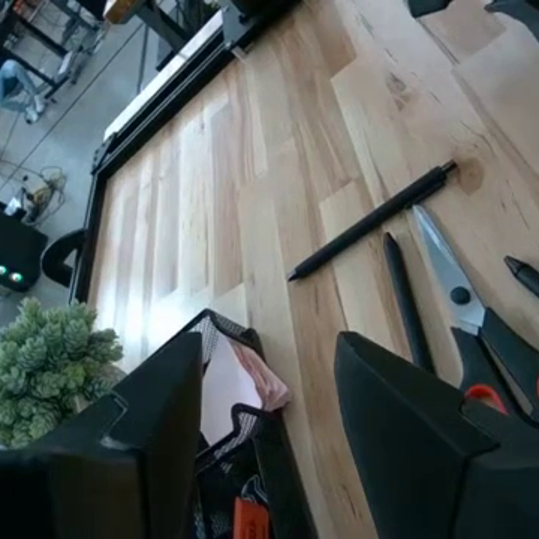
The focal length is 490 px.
Aiming the tool tip at the black pen @ <431, 180> without moving forward requires 12 centimeters to the right and 0 centimeters up.
Measured at the fingertips, my distance to the scissors is 18 centimeters.
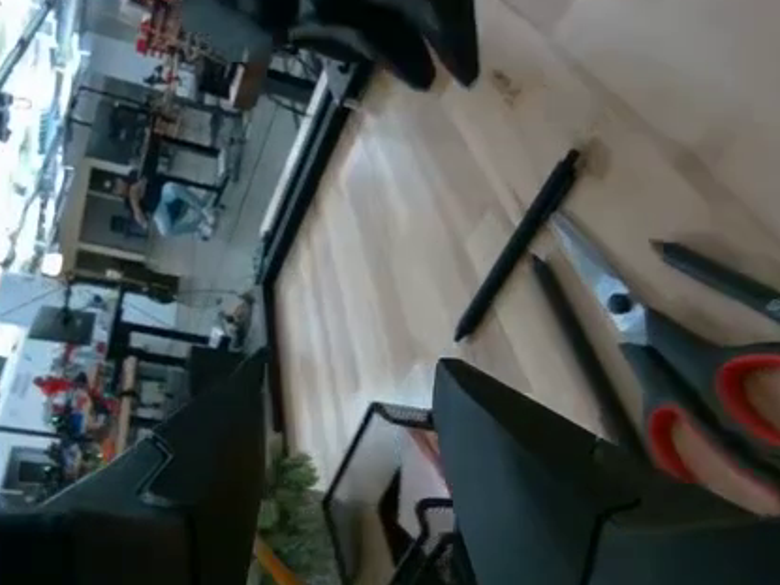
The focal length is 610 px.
Measured at the fingertips, my distance to the scissors is 20 centimeters.
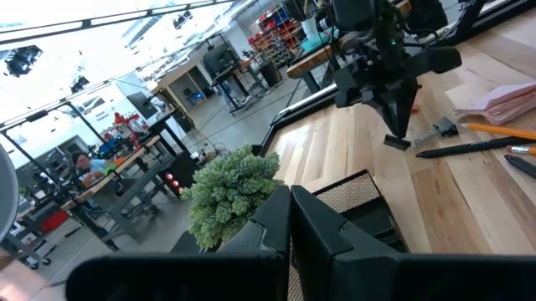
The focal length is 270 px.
Measured at the fingertips, my distance to the orange pencil @ <511, 132> is 32 centimeters.
